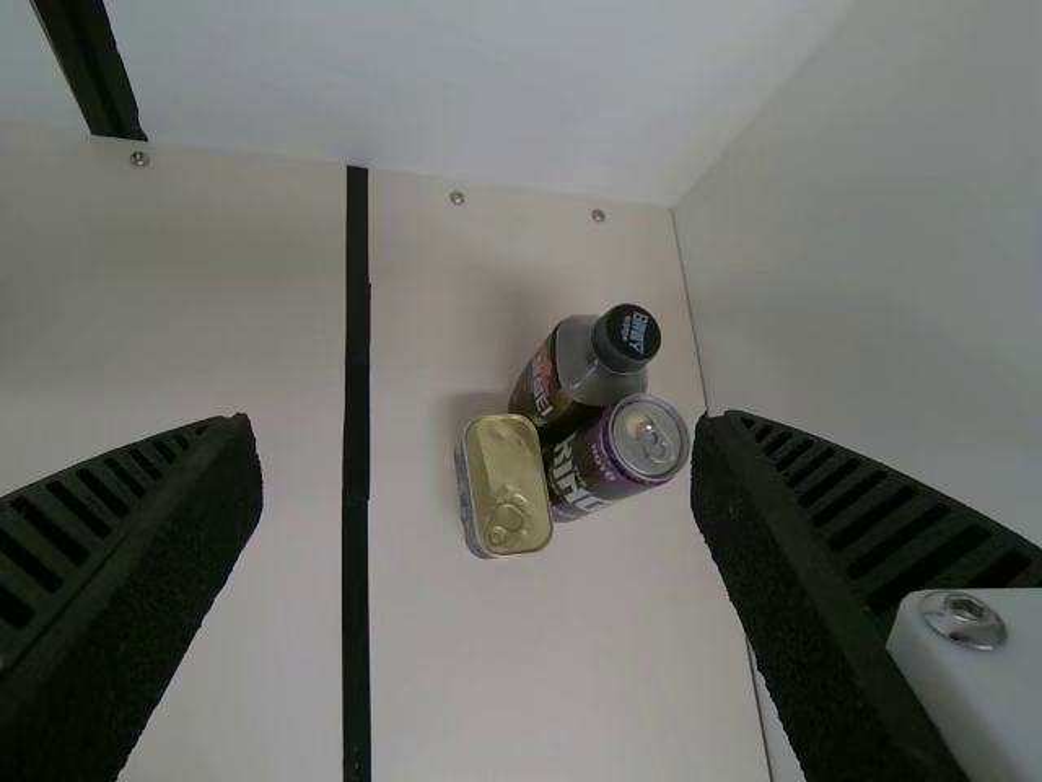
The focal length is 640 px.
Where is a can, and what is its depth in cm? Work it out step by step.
Position in the image: (635, 447)
Endpoints: (598, 421), (630, 496)
Size in pixels = √((630 − 598)² + (496 − 421)²) = 82 px
Real size ≈ 5.1 cm
Distance = focal length × real size ÷ size in pixels = 640 × 5.1 ÷ 82 = 39.8 cm
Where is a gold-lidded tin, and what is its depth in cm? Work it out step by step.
Position in the image: (500, 479)
Endpoints: (493, 416), (510, 554)
Size in pixels = √((510 − 493)² + (554 − 416)²) = 139 px
Real size ≈ 9.7 cm
Distance = focal length × real size ÷ size in pixels = 640 × 9.7 ÷ 139 = 44.7 cm
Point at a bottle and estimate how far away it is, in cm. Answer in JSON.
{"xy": [591, 359], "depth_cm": 40.3}
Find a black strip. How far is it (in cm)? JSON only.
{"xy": [77, 28], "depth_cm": 41.1}
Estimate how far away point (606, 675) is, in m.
0.475
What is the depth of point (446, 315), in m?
0.537
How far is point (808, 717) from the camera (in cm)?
7.2
